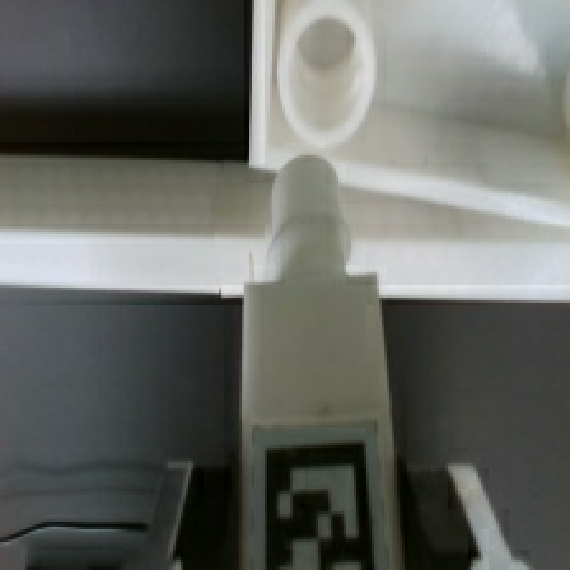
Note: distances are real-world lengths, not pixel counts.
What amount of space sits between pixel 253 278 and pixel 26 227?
0.098 m

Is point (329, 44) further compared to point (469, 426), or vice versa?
point (469, 426)

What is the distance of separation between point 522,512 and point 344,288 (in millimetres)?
327

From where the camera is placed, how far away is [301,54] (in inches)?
6.22

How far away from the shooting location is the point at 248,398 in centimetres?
7.8

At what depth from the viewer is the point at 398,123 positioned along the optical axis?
168 mm

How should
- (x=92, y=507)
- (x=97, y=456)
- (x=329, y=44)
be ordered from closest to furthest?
(x=329, y=44), (x=97, y=456), (x=92, y=507)

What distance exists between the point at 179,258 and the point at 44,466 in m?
0.227

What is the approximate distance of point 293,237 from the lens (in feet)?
0.296

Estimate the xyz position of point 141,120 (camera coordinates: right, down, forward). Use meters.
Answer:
(-0.068, -0.041, 0.184)

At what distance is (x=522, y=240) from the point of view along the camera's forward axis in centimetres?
16.8

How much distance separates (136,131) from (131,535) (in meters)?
0.265

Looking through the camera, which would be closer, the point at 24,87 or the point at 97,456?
the point at 24,87

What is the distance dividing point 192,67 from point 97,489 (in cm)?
25.5

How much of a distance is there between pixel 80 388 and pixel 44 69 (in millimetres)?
143

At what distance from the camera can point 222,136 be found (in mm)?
186

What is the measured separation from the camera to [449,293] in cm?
17.9

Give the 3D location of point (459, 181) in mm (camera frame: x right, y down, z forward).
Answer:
(66, -22, 157)

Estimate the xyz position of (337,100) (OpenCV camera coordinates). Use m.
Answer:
(0.018, -0.039, 0.153)

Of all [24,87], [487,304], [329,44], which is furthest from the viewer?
[487,304]

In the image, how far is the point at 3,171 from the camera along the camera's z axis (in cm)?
18.7

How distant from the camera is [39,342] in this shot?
0.257 m

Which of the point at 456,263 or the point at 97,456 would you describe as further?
the point at 97,456
